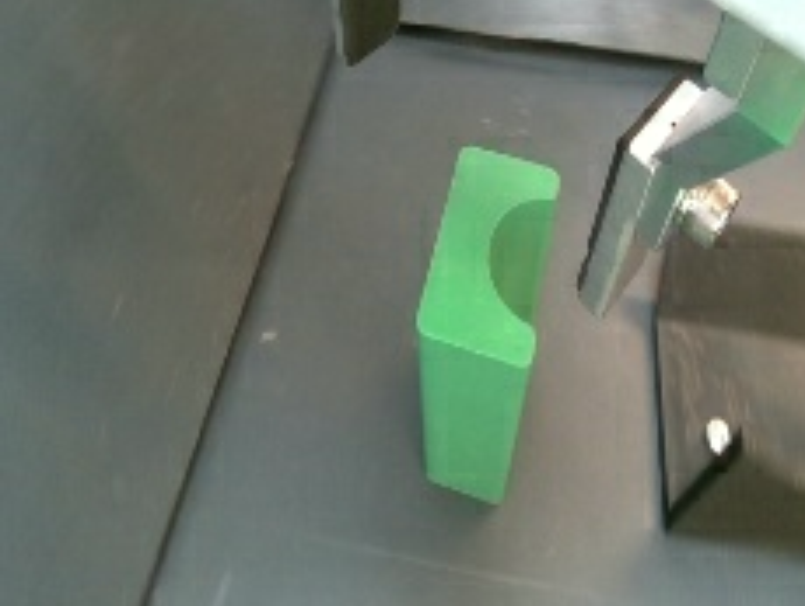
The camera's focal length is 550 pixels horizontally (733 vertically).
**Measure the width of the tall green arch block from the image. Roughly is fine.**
around 3 cm

